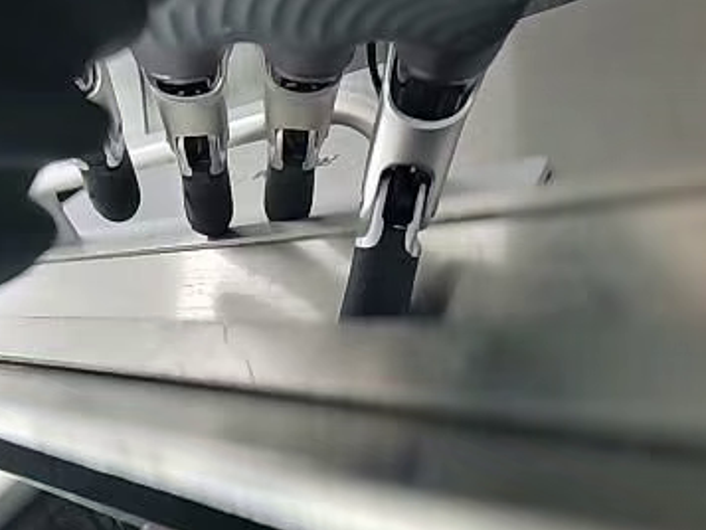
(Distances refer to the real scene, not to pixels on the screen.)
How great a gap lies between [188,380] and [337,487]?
0.048m

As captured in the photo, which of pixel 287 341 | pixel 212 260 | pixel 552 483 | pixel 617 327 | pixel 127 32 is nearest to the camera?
pixel 127 32

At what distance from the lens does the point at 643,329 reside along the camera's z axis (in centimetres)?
10.3

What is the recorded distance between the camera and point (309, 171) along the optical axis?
16.1 cm

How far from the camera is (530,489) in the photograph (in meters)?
0.082

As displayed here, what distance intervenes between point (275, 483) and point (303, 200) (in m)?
0.089

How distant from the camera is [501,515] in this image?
80 millimetres

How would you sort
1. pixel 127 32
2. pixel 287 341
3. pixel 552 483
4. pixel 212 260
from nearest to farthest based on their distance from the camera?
pixel 127 32 < pixel 552 483 < pixel 287 341 < pixel 212 260

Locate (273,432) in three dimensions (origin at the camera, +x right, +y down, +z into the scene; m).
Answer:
(-0.013, 0.028, 0.103)

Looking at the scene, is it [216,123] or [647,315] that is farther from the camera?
[216,123]

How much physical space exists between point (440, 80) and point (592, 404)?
0.054 meters

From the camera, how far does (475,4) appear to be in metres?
0.084

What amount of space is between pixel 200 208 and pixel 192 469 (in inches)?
3.13

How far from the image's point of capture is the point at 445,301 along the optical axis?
121 millimetres

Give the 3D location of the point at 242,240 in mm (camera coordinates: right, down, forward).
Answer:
(-30, -7, 169)

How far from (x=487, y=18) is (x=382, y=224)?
0.149 ft

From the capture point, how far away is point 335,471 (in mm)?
92

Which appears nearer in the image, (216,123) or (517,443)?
(517,443)

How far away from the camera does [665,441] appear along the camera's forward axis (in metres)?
0.085

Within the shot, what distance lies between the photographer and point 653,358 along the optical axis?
0.097m

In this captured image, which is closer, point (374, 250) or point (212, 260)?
point (374, 250)

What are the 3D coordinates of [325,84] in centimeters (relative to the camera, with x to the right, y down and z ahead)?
(-0.6, -3.8, 13.6)

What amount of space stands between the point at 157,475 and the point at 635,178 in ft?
0.348
